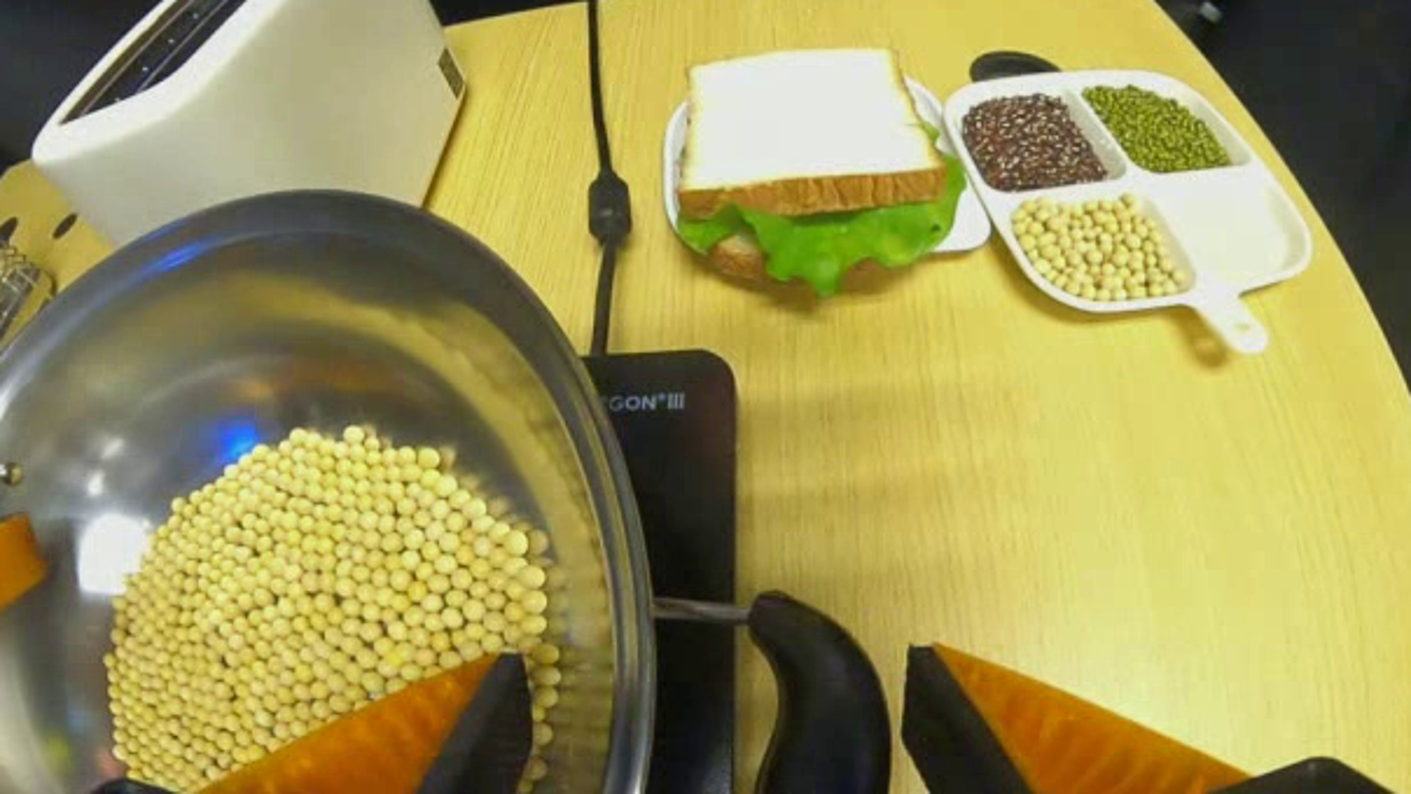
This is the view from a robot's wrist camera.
For the white toaster, the stationary target, which direction must the sandwich be moved horizontally in the image?
left
In this gripper camera view, is the sandwich narrow enough to fit between fingers that open to 80 mm?
no
